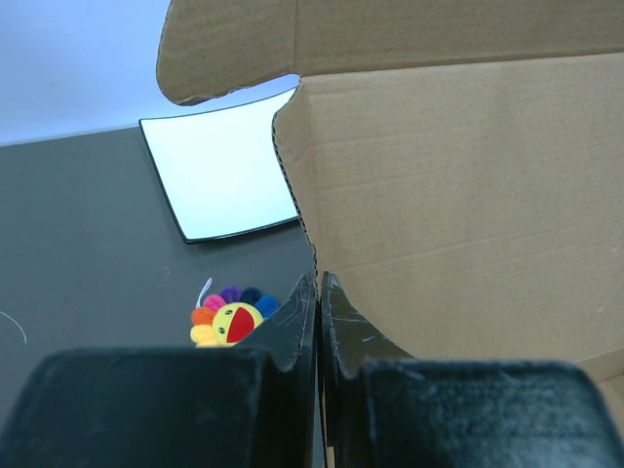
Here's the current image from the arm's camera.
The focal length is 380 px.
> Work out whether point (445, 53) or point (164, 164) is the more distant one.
Point (164, 164).
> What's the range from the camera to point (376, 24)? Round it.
14 centimeters.
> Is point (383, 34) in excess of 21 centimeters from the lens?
No.
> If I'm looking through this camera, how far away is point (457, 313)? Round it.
20 centimeters.
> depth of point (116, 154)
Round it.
44 centimeters.
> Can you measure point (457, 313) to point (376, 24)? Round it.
15 centimeters.
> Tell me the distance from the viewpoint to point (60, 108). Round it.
46 centimeters.
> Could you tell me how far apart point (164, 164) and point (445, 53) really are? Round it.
34 centimeters.
